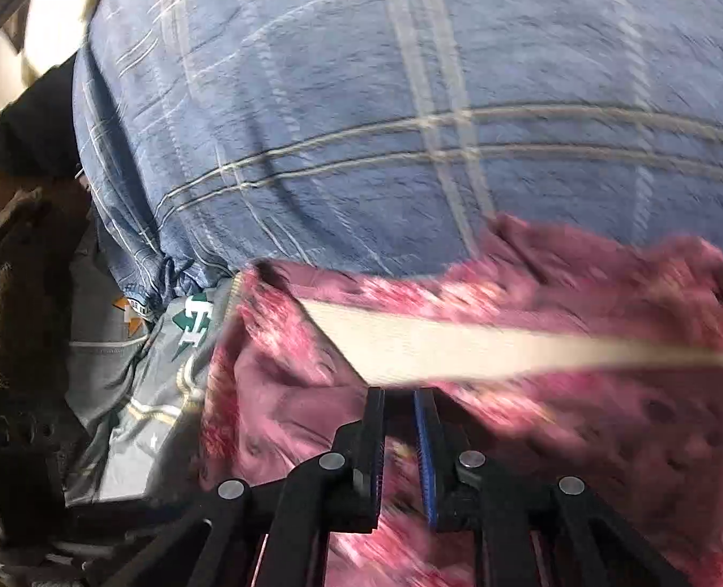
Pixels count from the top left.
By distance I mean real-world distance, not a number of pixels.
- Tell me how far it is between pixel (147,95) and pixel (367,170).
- 20.7 cm
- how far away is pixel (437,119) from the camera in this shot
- 10.8 cm
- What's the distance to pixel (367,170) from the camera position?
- 14.0 cm
